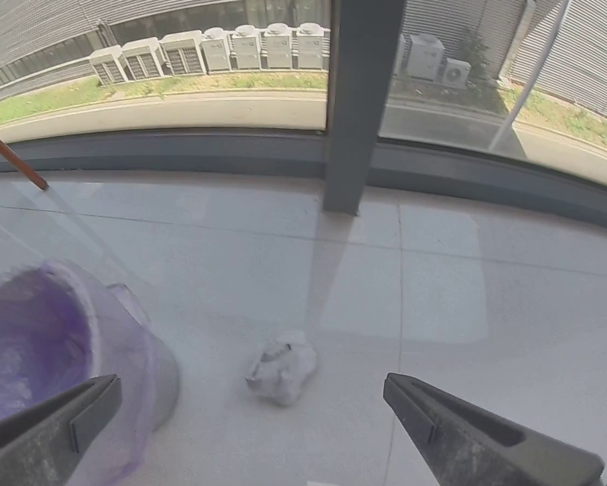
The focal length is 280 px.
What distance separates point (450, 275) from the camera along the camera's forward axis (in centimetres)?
47.9

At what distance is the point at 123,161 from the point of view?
56.3 centimetres

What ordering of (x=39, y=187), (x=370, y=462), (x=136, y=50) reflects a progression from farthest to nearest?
(x=39, y=187) → (x=136, y=50) → (x=370, y=462)

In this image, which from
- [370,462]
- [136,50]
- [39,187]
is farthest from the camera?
[39,187]

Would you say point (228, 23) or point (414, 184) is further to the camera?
point (414, 184)

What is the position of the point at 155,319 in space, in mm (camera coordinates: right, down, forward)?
(-250, 132, 431)

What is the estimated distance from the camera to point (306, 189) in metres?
0.56

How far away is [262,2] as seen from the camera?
34.6cm

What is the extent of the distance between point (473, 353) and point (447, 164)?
1.139 ft

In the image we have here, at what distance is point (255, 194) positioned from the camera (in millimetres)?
554

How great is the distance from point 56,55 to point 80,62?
66 mm

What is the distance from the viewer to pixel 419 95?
0.47m

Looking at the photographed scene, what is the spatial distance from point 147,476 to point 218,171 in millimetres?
581

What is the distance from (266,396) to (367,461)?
179 millimetres

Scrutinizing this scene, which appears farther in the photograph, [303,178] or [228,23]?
[303,178]

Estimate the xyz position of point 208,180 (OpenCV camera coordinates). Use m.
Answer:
(-0.202, -0.135, 0.571)

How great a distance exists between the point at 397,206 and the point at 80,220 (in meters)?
0.70

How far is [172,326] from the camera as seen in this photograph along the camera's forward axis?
42.7 centimetres

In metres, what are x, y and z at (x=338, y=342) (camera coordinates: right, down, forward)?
(0.057, 0.152, 0.424)

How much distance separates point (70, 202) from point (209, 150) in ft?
1.28

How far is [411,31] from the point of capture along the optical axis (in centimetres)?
37.0

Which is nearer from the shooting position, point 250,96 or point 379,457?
point 379,457

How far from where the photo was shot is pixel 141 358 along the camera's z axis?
247 mm
